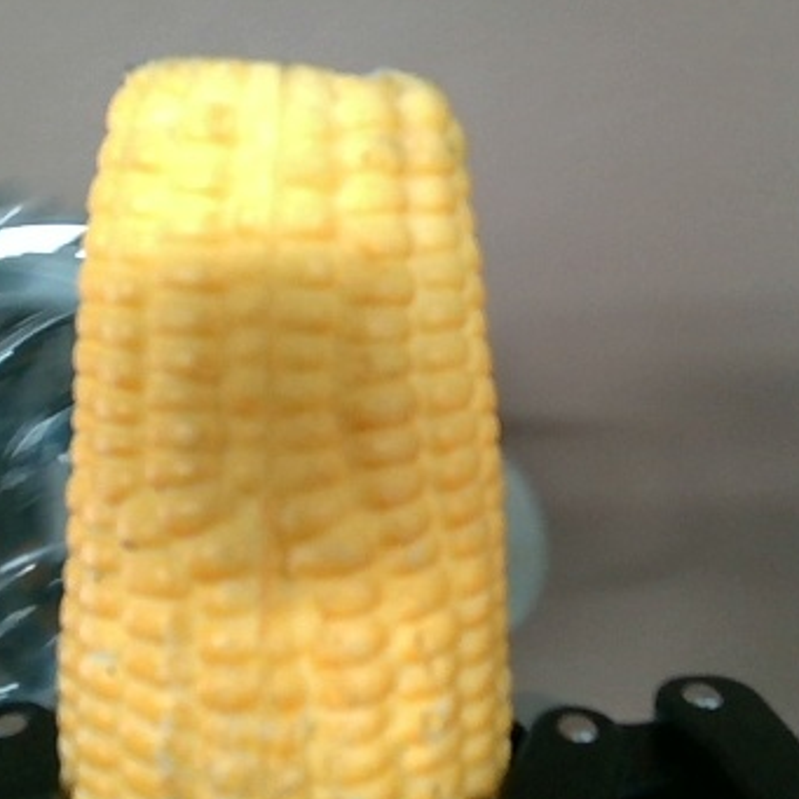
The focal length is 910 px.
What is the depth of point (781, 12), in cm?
34.1
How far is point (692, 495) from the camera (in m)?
0.369
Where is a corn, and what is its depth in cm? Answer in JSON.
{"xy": [289, 666], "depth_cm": 9.4}
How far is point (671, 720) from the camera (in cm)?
11.3
